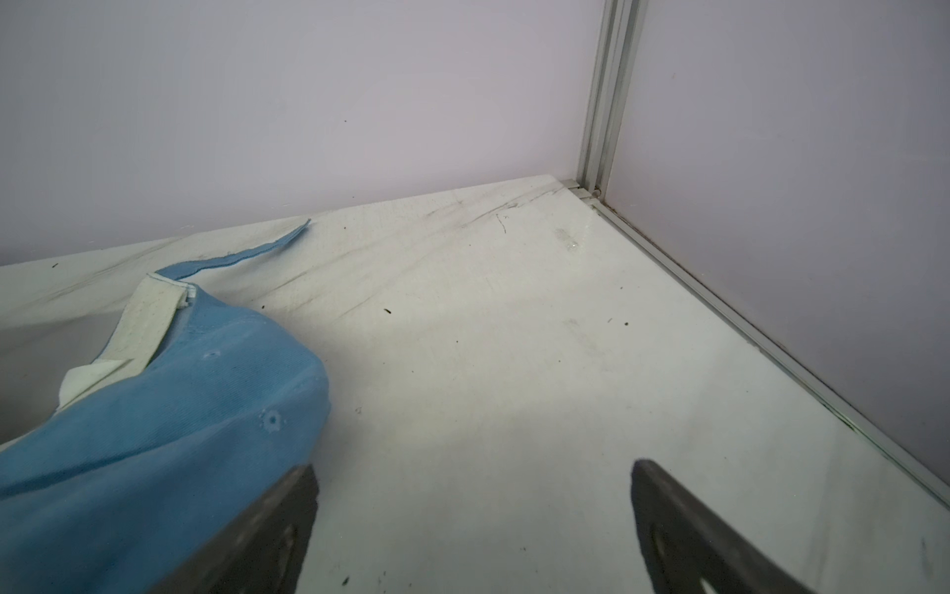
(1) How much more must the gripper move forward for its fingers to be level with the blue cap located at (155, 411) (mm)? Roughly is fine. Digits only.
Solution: 40
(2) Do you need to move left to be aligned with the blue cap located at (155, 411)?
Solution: yes
